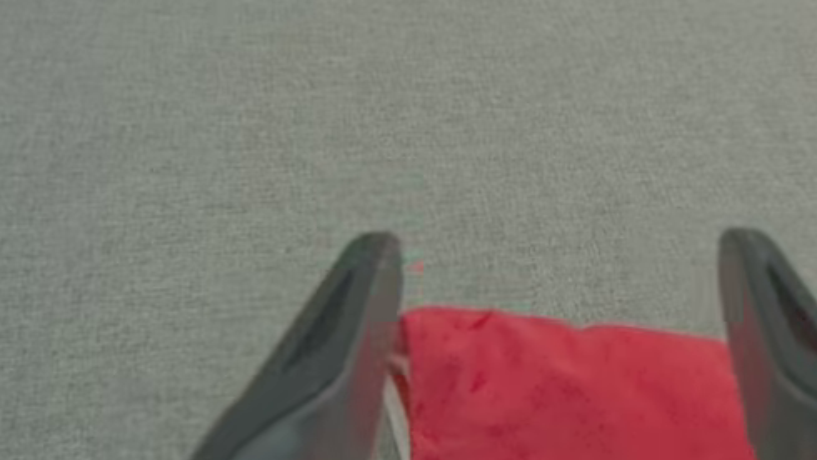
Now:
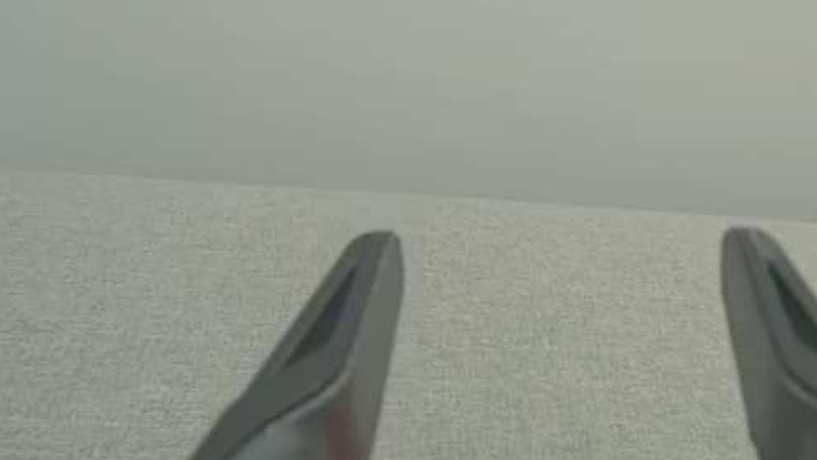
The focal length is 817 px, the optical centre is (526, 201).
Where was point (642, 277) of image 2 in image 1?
[651, 16]
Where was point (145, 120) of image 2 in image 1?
out of view
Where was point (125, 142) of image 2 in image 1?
out of view
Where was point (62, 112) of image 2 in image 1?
out of view
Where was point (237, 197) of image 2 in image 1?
out of view
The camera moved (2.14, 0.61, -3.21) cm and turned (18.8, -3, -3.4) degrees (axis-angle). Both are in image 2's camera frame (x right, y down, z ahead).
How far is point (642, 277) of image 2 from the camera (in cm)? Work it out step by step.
Match in image 1: (651, 16)
Lens distortion: small
Without the rotation = (651, 16) rotated by (-18.8, 3, 3.4) degrees = (696, 296)
Disparity in x = 696 − 642 = 54 px
Pixels from centre = 696 − 526 = 170 px
Depth = (focal length × move right − pixels from centre × move ahead) ÷ disparity = (817 × 2.14 − 170 × (-3.21)) ÷ 54 = (1748.38 − (-545.7)) ÷ 54 = 2294.08 ÷ 54 = 42.5 cm
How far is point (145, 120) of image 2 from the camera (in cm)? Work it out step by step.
Match in image 1: out of view, so can't triangulate
Estimated depth ≈ 69.7 cm
